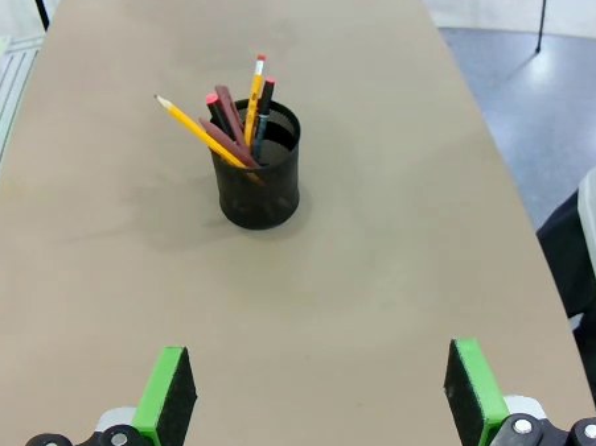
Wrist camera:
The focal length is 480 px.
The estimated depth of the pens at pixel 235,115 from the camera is 40 centimeters.
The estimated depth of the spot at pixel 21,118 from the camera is 56 centimeters.
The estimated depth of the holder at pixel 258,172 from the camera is 40 centimeters.
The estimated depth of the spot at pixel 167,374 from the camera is 12 centimeters.
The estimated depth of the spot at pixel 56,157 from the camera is 52 centimeters.
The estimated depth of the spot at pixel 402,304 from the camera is 43 centimeters.
